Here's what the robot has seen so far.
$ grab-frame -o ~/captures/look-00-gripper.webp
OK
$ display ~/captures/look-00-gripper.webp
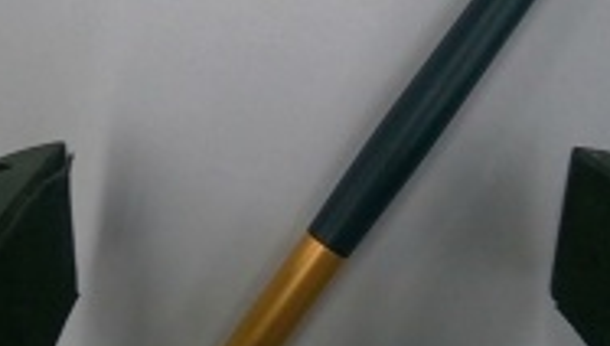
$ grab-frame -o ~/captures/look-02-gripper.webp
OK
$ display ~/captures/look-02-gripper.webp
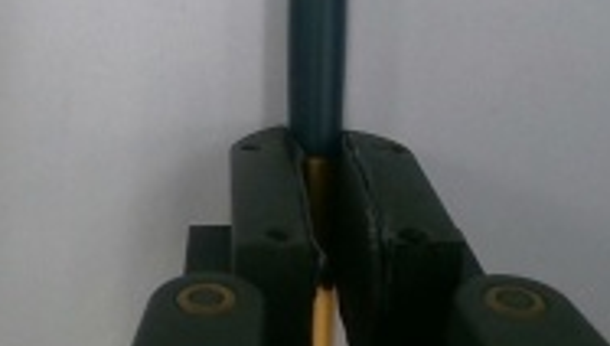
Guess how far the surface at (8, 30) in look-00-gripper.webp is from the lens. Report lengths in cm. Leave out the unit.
11.1
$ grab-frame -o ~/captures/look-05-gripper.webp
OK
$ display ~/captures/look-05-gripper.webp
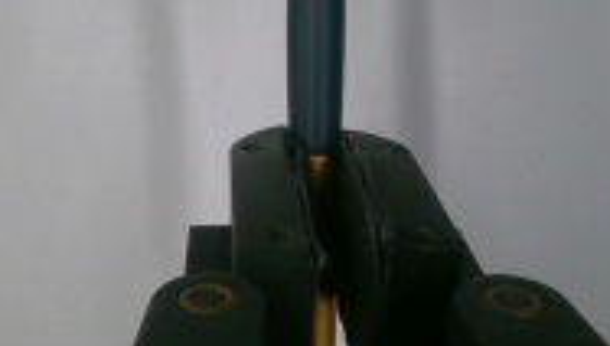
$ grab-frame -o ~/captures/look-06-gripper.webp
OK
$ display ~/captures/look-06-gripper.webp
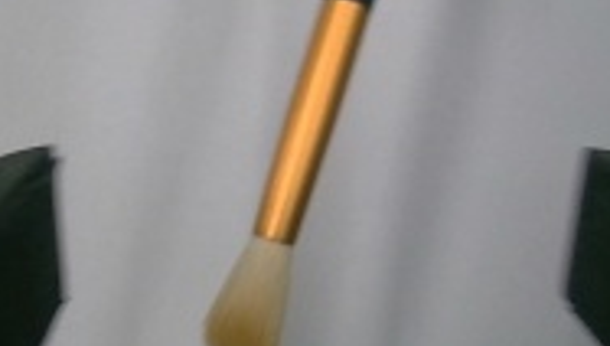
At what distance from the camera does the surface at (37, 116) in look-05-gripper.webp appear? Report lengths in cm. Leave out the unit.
17.3
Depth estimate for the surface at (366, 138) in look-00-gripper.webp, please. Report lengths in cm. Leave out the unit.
11.1
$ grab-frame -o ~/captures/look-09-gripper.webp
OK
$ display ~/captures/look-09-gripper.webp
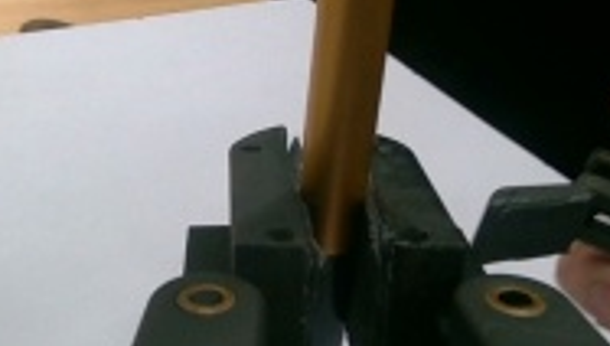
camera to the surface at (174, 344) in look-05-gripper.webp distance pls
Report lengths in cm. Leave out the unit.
6.3
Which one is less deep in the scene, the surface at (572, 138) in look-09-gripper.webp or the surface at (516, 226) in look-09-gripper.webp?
surface at (516, 226) in look-09-gripper.webp
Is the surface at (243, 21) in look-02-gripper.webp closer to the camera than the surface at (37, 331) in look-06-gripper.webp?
No.
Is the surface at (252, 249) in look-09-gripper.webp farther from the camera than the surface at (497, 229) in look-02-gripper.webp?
No.
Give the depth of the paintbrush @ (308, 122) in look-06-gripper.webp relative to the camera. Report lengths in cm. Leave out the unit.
9.9
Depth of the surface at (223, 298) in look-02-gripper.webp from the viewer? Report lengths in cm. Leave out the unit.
7.0
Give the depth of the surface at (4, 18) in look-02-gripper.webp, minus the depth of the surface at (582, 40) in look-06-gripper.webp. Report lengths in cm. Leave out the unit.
-7.0
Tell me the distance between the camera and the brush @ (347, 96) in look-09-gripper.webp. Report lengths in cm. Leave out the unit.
8.8
